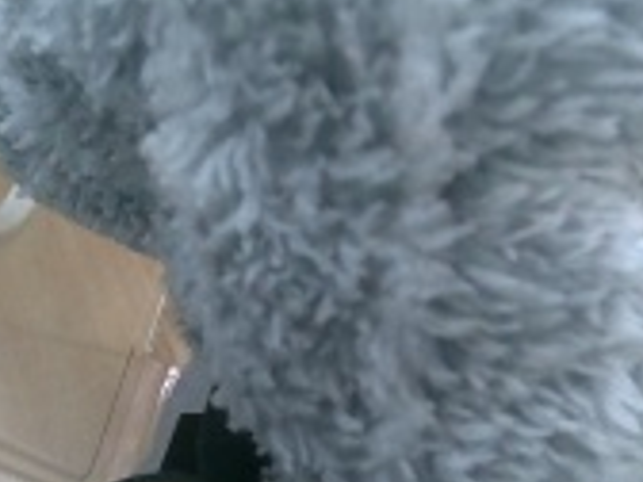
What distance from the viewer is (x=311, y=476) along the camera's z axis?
0.227 ft

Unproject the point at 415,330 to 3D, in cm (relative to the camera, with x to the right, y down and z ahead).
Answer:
(0.7, 0.7, 6.4)

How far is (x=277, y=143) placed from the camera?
0.063 m

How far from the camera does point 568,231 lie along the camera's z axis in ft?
0.204

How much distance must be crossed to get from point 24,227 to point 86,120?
0.217m

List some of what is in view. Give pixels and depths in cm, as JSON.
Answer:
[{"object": "grey cloth", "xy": [434, 246], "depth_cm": 6.3}]

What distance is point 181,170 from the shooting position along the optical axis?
0.066m

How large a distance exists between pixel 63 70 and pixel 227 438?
0.113 feet

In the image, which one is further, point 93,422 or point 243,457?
point 93,422

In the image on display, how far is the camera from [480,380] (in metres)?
0.064

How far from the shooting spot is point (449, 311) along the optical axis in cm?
6.3

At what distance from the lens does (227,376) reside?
0.231 feet

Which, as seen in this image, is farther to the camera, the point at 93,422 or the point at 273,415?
the point at 93,422

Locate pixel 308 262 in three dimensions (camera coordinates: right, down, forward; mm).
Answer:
(-1, 2, 64)

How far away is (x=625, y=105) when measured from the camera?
2.39 inches

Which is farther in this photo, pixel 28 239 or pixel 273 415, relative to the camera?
pixel 28 239

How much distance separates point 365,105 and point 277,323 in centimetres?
1.8
